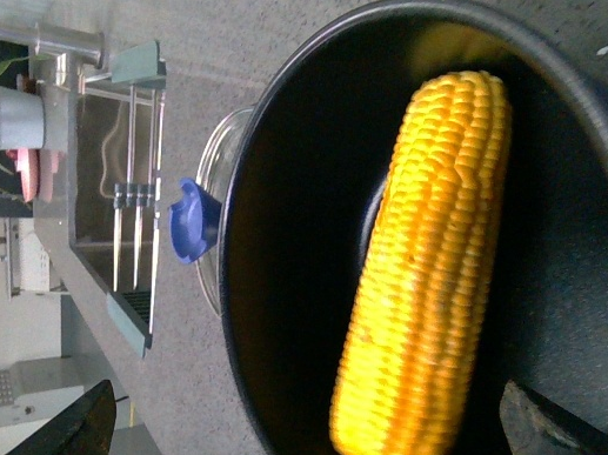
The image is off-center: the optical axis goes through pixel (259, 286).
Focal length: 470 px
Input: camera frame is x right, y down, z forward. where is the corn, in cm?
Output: 5.6, 2.6, 17.7
